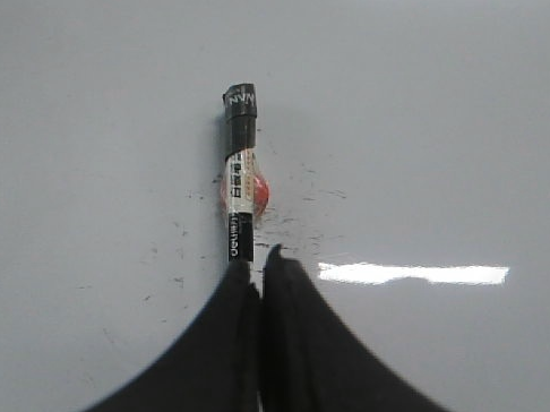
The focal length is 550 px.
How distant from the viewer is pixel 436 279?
0.338 meters

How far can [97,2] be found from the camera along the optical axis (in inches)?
14.57

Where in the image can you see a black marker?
(240, 169)

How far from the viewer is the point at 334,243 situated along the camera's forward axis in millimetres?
342

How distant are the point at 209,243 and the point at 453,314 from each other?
151 mm

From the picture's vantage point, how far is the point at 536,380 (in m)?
0.328

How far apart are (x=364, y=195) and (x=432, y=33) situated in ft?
0.392

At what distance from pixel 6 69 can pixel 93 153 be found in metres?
0.084

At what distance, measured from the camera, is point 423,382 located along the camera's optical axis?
0.327 meters

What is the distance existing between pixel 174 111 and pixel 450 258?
196 mm

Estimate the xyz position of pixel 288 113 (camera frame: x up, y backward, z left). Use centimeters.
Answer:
(6.0, -35.7, -0.8)

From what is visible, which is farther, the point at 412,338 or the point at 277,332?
the point at 412,338

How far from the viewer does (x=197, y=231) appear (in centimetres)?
34.3

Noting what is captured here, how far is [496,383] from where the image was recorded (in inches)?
12.90

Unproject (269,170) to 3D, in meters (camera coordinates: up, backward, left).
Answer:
(0.023, -0.350, 0.003)

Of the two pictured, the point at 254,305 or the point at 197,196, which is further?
the point at 197,196

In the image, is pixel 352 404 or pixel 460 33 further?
pixel 460 33

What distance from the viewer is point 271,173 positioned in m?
0.350
